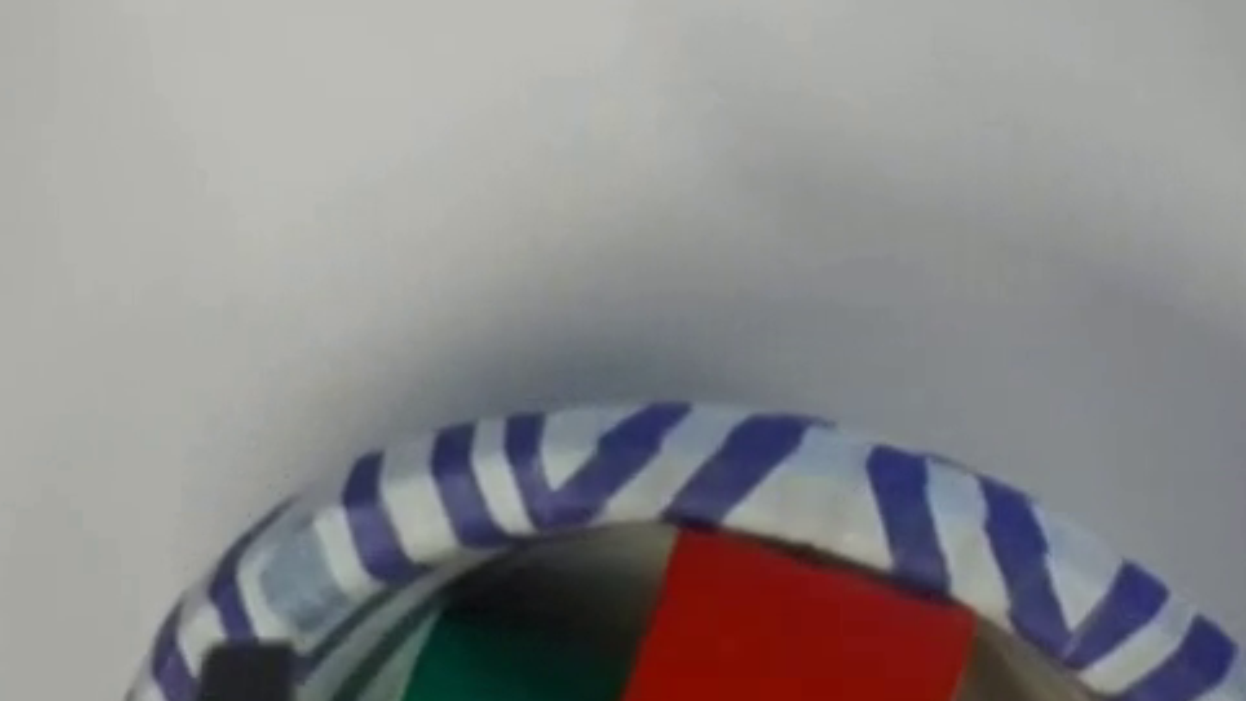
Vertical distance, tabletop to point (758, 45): 0 cm
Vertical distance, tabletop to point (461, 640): 2 cm
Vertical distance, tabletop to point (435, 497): 4 cm
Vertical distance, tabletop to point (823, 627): 3 cm
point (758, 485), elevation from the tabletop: 4 cm
